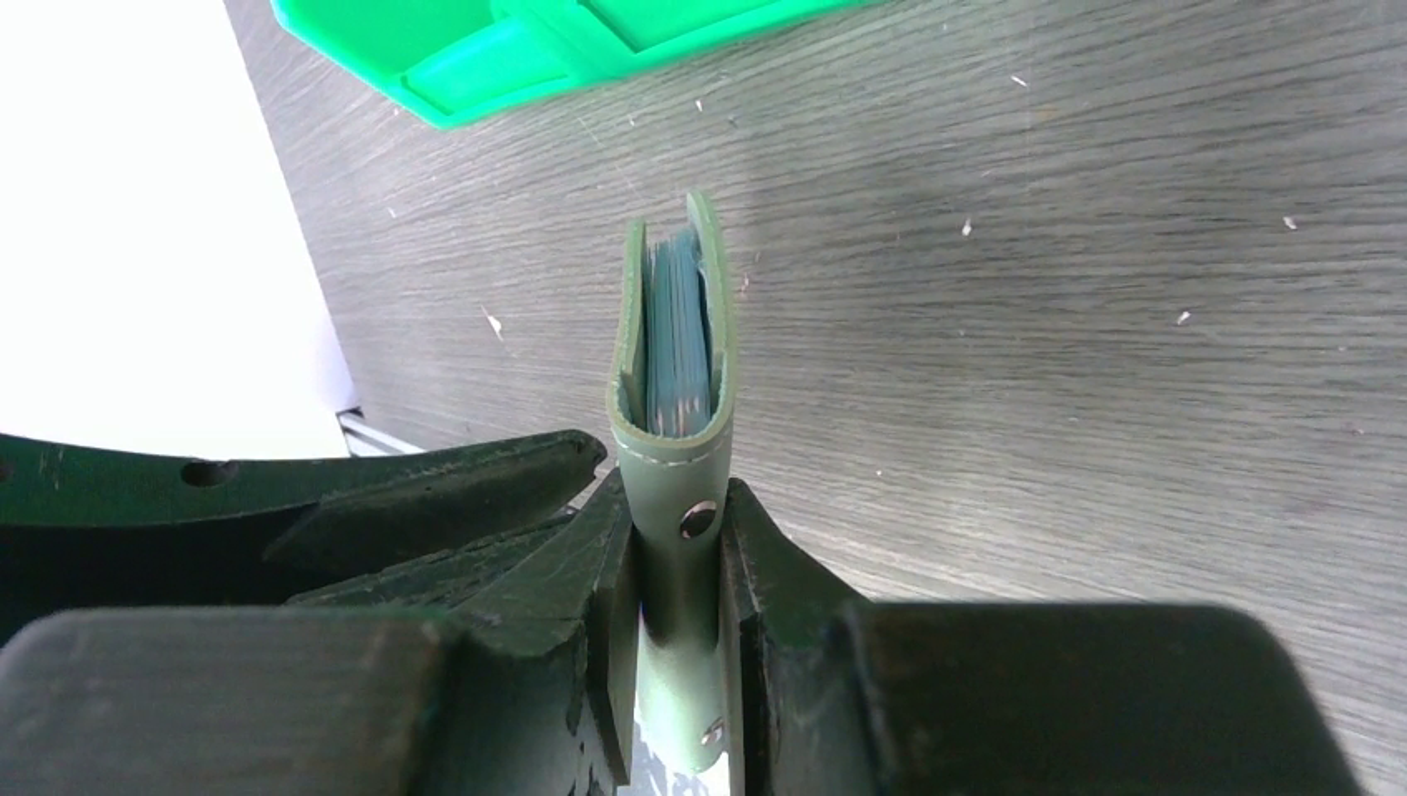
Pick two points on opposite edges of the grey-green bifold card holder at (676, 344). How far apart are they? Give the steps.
Real size ≈ 1.5 cm
Edges: (625, 479), (728, 482)
Size in pixels = √((728 − 625)² + (482 − 479)²) = 103 px
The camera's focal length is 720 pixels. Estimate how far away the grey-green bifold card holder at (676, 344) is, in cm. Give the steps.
Distance = focal length × real size / size in pixels = 720 × 1.5 / 103 = 10.5 cm
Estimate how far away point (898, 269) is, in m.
0.187
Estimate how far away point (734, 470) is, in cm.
26.7
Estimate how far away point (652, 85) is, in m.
0.232
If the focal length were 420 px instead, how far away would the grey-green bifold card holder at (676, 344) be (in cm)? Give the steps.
Distance = focal length × real size / size in pixels = 420 × 1.5 / 103 = 6.1 cm
